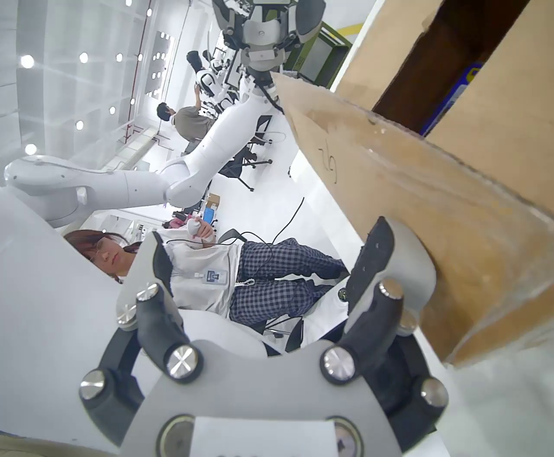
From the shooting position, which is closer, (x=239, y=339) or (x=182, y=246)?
(x=239, y=339)

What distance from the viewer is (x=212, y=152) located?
0.470 meters

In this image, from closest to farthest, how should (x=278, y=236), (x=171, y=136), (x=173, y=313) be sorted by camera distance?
(x=173, y=313)
(x=278, y=236)
(x=171, y=136)

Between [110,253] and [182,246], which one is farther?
[182,246]

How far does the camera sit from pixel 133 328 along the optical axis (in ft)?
0.248

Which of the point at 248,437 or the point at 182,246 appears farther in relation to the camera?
the point at 182,246

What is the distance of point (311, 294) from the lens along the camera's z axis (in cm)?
80.9

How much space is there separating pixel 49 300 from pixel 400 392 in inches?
14.06

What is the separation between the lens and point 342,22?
183.3 centimetres

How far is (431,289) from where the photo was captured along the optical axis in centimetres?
7.2

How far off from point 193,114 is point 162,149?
13.110 feet

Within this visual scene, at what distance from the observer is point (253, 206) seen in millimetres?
2669

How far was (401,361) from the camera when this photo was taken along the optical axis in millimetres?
67

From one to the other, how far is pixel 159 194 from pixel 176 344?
512mm

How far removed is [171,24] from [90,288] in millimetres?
7125

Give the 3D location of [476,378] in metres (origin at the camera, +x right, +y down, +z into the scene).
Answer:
(0.216, 0.169, 0.187)

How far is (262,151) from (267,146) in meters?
0.161

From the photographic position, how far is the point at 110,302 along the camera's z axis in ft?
0.972

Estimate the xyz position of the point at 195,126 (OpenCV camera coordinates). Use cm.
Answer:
(-93.2, -113.5, 253.2)

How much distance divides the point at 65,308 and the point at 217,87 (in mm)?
2977

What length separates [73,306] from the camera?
0.251 m

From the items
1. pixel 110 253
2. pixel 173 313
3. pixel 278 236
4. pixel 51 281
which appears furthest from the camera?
pixel 278 236

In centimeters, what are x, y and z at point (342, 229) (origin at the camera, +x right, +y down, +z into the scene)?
(15.1, 2.4, 43.8)
